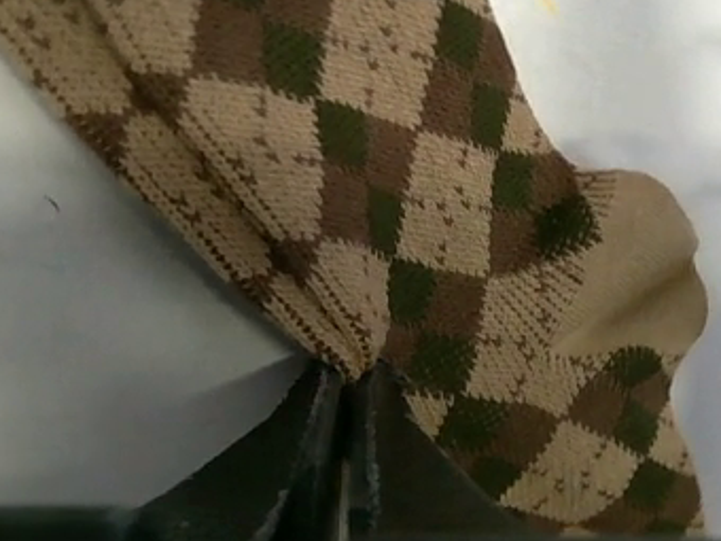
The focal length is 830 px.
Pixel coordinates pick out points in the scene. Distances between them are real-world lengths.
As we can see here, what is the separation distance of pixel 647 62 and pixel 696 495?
111mm

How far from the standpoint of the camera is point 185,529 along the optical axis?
0.073 m

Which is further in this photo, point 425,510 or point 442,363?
point 442,363

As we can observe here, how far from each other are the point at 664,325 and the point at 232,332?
0.106 meters

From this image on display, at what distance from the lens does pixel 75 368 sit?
125 mm

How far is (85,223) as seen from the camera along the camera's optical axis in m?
0.125

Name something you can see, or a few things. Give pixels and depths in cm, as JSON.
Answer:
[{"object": "socks", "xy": [350, 121], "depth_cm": 14.6}]

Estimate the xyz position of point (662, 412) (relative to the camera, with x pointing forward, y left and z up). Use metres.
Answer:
(0.191, -0.070, -0.033)

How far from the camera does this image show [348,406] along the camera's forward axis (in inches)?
4.71

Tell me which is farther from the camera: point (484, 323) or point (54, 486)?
point (484, 323)

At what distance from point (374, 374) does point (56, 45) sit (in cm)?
6.7

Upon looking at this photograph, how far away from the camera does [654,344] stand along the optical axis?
0.189 meters

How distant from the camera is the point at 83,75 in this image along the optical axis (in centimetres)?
12.1

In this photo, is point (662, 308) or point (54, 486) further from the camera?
point (662, 308)

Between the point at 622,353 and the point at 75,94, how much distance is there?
125mm

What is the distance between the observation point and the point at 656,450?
0.621 ft

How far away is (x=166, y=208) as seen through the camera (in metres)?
0.128

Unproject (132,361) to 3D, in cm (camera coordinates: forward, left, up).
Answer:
(13.1, 3.5, -1.4)
